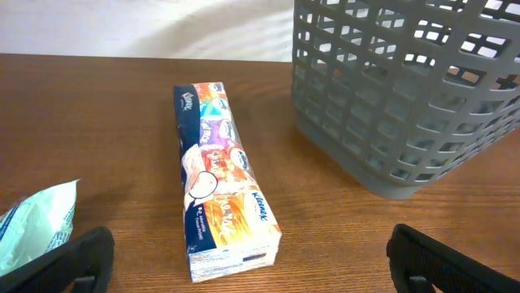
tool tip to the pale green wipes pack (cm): 21.9
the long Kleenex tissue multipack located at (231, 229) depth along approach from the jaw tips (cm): 8.7
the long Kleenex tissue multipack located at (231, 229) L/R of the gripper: left
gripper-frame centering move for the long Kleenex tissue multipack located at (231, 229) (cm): 2.2 to the left and 7.6 down
